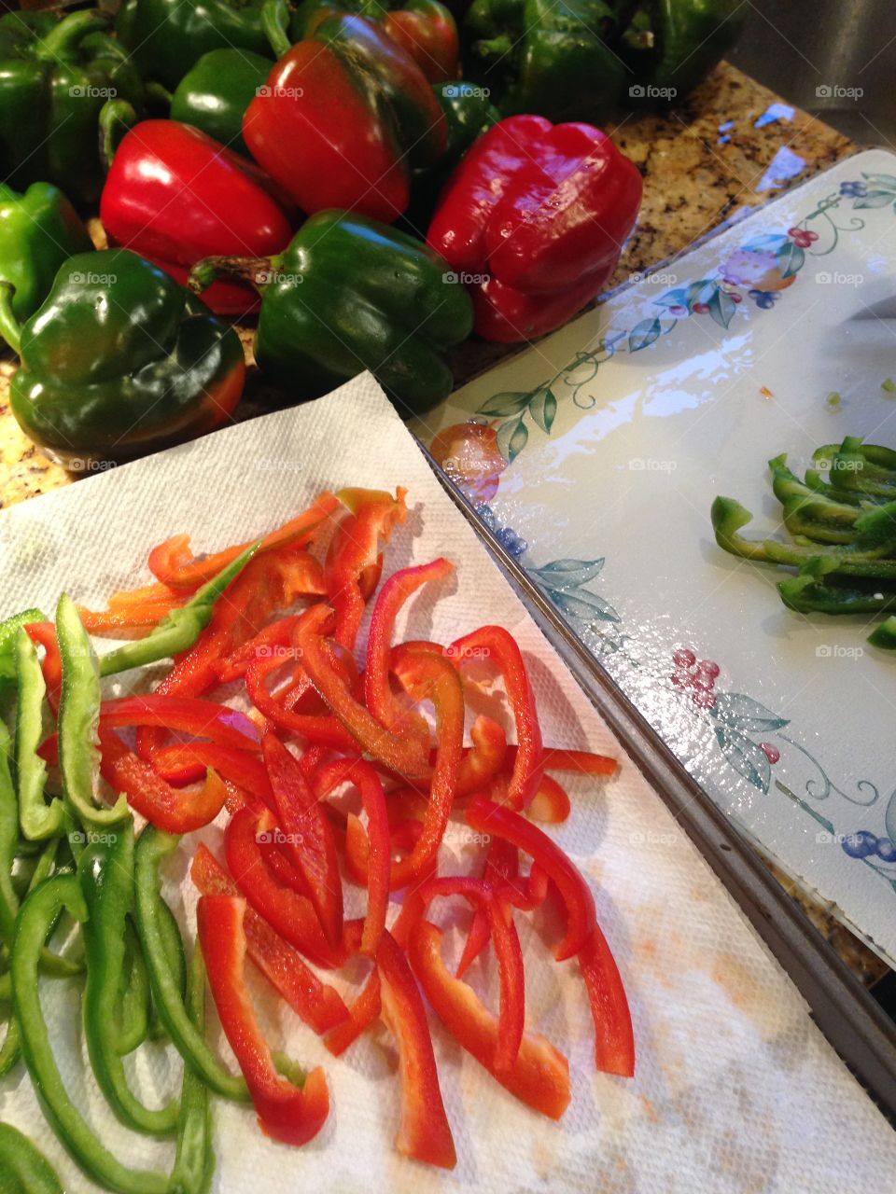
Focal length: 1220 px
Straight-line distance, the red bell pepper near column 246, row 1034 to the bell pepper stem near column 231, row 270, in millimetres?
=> 273 mm.
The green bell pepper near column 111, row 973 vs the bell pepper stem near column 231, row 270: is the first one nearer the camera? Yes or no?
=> Yes.
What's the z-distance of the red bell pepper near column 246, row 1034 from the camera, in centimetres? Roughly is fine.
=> 32 cm.
